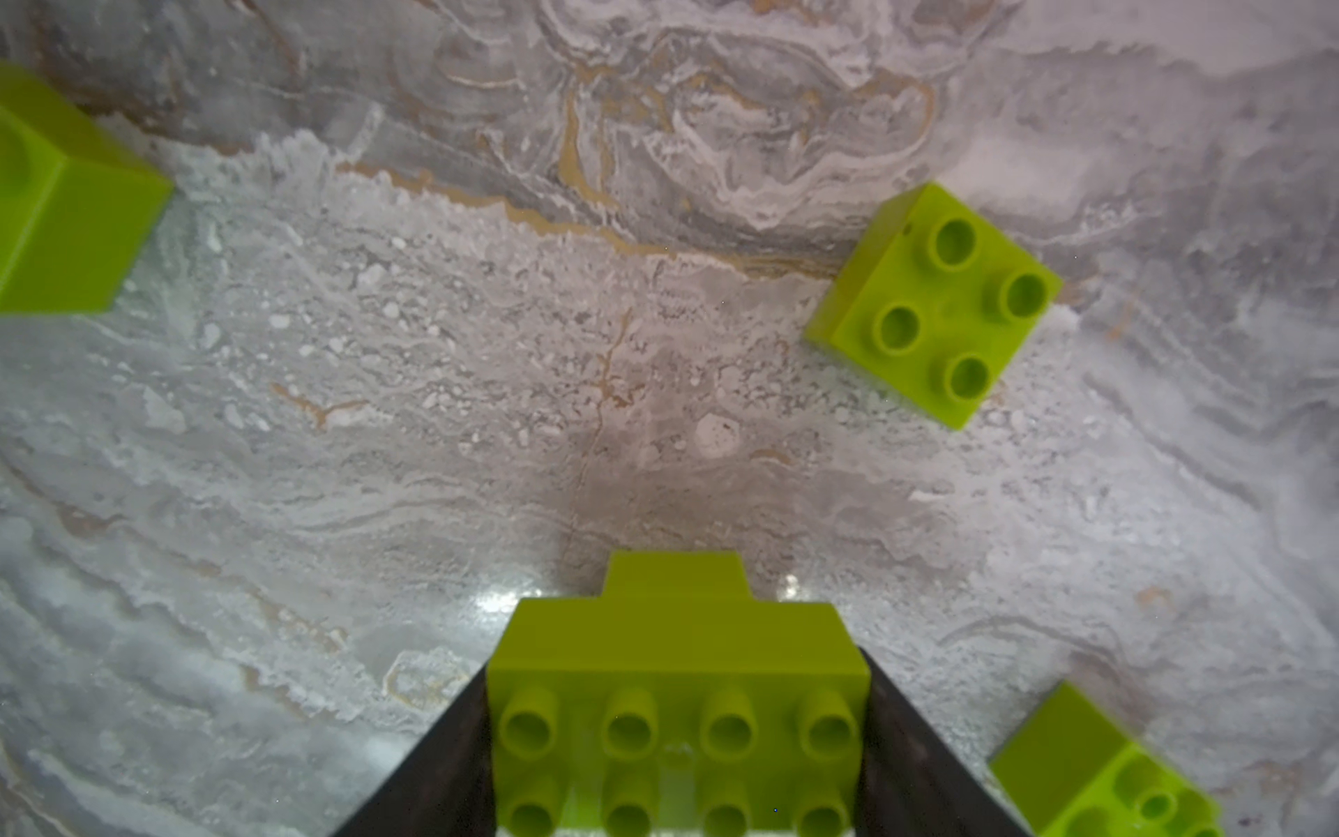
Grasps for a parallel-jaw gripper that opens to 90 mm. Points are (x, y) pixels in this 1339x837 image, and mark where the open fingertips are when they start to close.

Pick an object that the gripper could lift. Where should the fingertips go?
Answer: [[803, 235], [1008, 383]]

